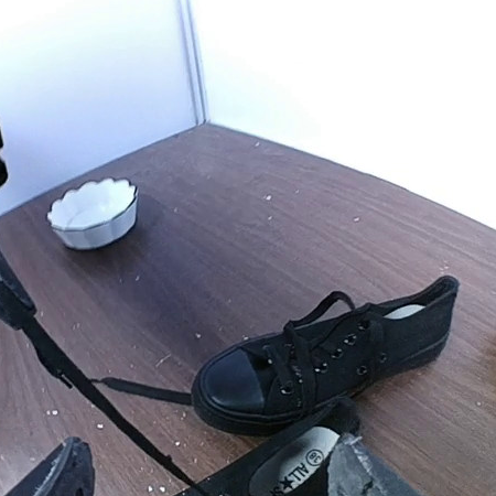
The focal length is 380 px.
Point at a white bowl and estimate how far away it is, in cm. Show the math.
Position in the image: (78, 216)
Opposite edges: (57, 233), (137, 193)
Size in the image = sqrt((137 - 57)^2 + (233 - 193)^2) = 89 px
Actual size: about 13.0 cm
Distance from the camera = focal length * actual size / size in the image = 380 * 13.0 / 89 = 55.5 cm
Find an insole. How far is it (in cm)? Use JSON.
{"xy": [301, 457], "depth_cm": 20.9}
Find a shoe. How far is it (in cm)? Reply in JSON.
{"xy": [271, 380], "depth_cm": 26.8}
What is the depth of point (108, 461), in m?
0.275
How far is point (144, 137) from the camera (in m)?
0.847
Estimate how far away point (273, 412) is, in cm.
25.8
